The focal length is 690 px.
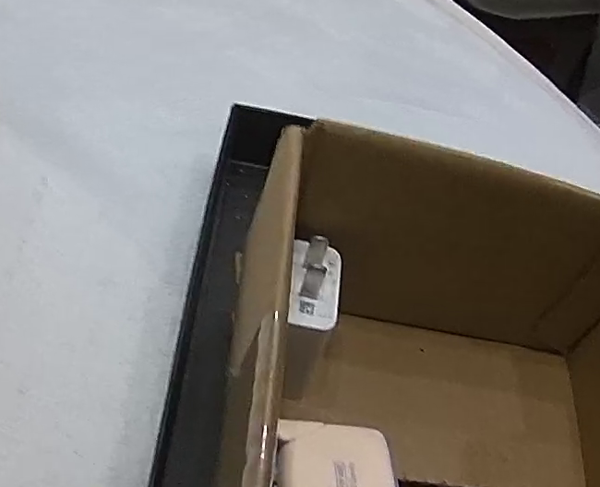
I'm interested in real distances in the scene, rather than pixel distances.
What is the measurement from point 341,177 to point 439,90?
0.635ft

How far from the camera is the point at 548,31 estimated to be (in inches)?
23.84

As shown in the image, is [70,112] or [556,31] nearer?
[70,112]

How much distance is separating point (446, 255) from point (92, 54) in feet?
0.70

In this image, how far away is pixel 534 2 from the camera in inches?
22.85

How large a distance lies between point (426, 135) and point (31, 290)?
215 millimetres

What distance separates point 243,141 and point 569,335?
161mm

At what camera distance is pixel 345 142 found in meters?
0.21

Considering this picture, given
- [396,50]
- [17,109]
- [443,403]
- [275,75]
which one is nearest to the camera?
[443,403]

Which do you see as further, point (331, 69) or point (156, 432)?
point (331, 69)

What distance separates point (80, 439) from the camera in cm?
21.4

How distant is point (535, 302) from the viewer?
254mm

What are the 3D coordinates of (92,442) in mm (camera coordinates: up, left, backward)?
(-66, 69, -215)

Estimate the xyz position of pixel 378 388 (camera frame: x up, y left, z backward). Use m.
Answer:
(-0.053, -0.030, -0.250)

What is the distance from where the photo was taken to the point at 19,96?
0.31 meters

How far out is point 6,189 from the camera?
0.27m

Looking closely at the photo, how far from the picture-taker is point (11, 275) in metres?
0.25

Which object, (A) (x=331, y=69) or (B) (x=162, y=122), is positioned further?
(A) (x=331, y=69)

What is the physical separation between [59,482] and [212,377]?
0.217 ft

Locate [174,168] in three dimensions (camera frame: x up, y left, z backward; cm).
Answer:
(3.4, 5.5, -30.0)

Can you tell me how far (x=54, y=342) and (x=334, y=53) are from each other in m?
0.23

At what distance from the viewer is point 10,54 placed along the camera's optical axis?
0.33 m

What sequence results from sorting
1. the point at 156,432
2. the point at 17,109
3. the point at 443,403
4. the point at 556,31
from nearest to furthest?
the point at 156,432 < the point at 443,403 < the point at 17,109 < the point at 556,31
